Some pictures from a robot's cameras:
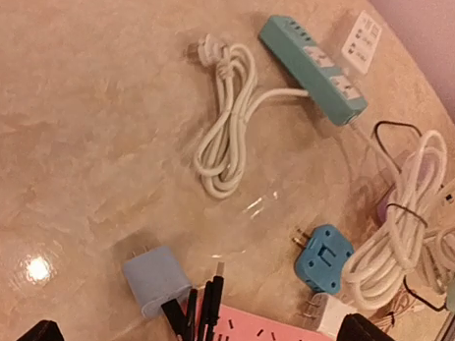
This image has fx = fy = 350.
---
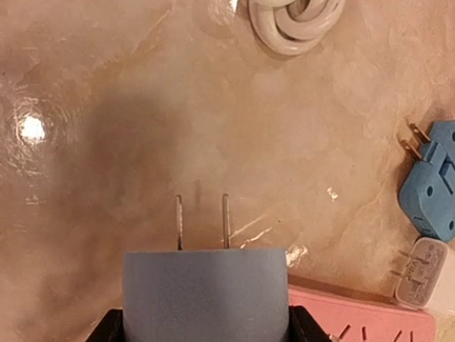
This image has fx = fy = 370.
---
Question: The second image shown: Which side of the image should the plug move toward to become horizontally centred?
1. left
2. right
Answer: 1.

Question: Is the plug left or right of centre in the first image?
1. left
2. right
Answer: 1.

